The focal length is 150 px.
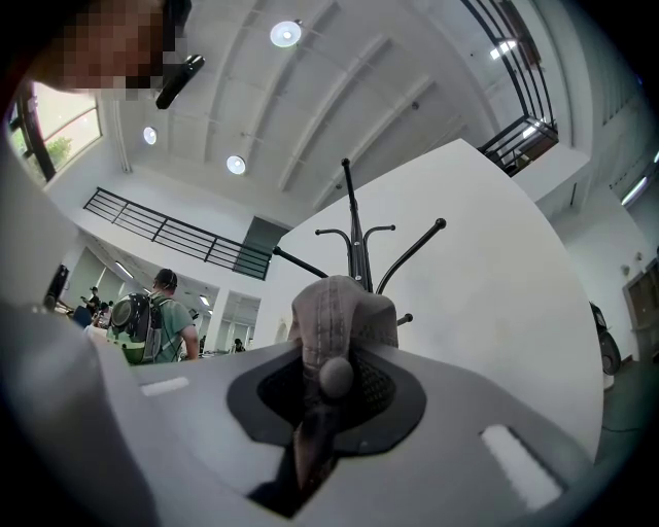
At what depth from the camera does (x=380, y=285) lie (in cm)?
30.0

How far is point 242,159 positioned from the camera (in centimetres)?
343.3

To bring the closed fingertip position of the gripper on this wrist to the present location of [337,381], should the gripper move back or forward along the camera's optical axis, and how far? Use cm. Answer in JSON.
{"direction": "back", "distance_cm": 3.3}

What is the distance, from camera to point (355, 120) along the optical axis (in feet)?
10.786

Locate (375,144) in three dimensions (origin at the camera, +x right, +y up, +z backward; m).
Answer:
(1.229, 3.238, -3.623)

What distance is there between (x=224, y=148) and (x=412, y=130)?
18.196ft

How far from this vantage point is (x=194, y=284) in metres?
3.269

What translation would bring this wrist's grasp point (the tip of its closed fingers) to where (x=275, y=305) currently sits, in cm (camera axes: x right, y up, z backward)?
(-76.1, -55.5, -193.6)

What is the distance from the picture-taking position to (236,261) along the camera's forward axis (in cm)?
381.1

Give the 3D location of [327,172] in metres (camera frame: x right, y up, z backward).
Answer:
(-0.096, 2.916, -4.676)

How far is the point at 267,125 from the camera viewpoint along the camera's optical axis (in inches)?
132.91

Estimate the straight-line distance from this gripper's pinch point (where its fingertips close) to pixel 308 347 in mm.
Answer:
25

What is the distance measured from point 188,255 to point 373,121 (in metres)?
5.895

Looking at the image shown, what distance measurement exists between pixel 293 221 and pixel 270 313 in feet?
13.218

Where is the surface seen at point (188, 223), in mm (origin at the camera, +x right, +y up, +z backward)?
(-3999, 1059, -3414)

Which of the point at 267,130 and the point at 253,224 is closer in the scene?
the point at 267,130

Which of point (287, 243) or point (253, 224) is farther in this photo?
point (253, 224)

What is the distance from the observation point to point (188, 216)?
349.2cm

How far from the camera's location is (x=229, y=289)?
10.963 feet

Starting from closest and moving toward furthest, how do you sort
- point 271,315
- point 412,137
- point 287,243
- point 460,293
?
point 460,293
point 271,315
point 287,243
point 412,137

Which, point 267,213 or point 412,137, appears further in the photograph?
point 267,213

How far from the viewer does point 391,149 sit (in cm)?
363.4

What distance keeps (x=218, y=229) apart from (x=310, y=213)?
132.69 inches

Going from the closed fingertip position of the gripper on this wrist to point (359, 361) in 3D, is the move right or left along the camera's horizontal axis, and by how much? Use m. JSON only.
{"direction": "right", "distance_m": 0.024}

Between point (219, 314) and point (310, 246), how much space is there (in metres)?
3.052

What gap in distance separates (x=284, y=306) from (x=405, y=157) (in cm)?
484.9

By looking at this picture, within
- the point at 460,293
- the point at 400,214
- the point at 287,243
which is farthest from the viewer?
the point at 287,243
